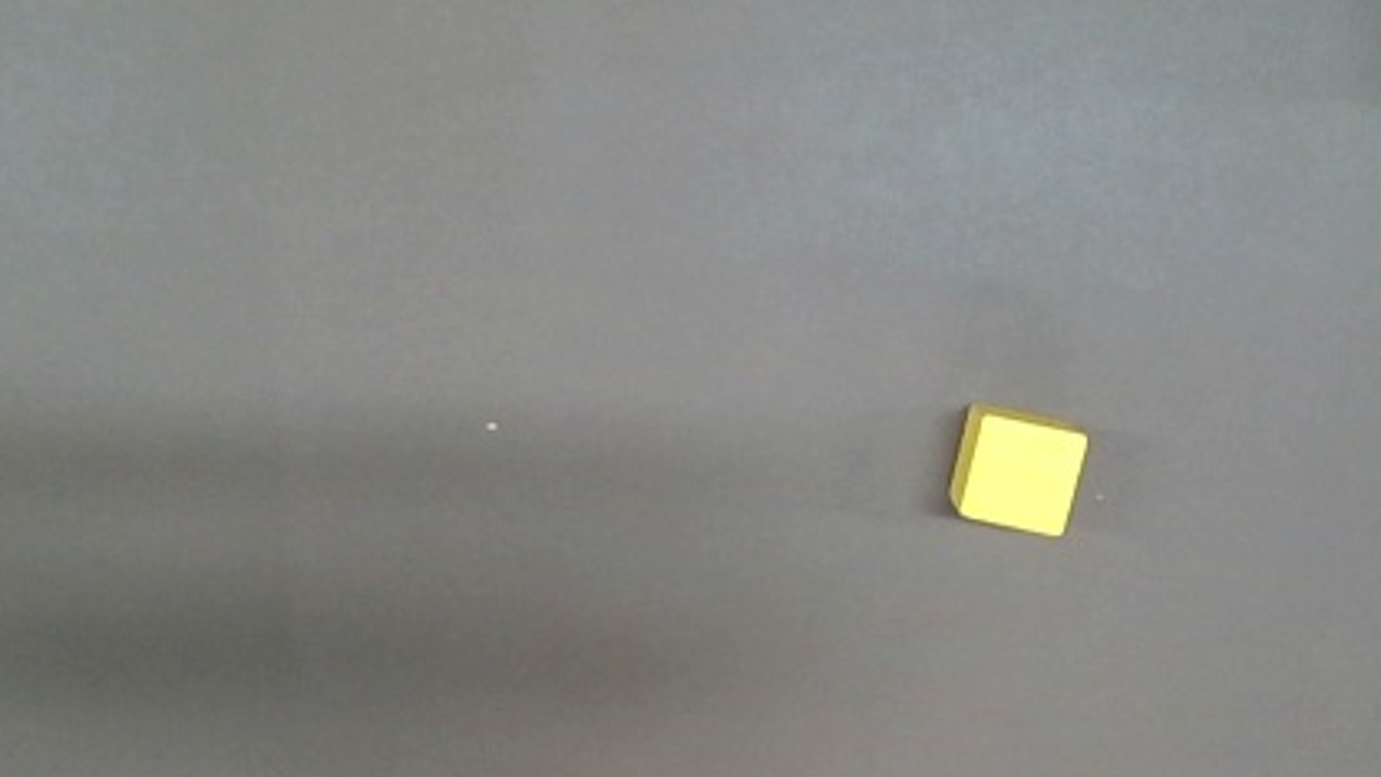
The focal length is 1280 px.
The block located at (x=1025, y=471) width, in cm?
5.8 cm
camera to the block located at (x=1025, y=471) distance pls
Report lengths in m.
0.590 m
